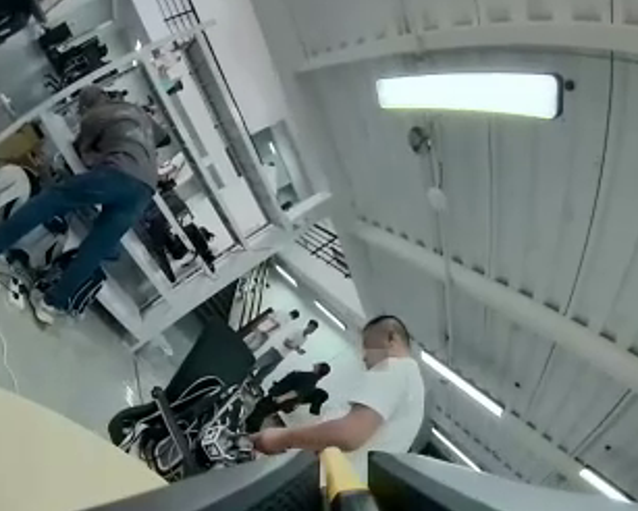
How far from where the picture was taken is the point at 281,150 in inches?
348.37

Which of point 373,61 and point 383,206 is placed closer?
point 373,61

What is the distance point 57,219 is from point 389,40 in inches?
93.74

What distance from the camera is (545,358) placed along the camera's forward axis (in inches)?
90.13

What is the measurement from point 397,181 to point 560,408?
276.6 centimetres

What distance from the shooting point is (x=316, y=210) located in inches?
139.72

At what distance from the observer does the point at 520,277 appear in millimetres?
2165

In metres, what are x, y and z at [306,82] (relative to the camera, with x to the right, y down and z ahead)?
(-0.138, -1.749, 3.014)

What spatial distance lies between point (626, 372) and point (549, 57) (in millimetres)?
2035

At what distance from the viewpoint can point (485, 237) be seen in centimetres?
230.5

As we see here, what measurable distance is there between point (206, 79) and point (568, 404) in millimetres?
4303

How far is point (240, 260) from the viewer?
314.7 cm

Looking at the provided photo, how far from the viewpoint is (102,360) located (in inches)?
76.51

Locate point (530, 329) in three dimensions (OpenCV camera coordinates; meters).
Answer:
(1.674, 0.551, 2.121)

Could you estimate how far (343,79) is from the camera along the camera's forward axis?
2.66m

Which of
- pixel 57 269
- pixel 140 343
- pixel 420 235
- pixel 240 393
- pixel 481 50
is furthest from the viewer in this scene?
pixel 420 235

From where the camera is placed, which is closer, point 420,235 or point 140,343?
point 140,343

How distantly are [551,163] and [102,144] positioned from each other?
8.302 feet

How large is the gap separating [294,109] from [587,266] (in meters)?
2.94

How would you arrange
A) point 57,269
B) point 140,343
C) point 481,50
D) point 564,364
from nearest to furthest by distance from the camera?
point 481,50
point 57,269
point 564,364
point 140,343

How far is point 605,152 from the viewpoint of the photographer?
122.2 centimetres

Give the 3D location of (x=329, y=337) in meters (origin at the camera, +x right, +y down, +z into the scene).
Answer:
(0.164, 1.352, 5.039)

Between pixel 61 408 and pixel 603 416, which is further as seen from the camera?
pixel 603 416
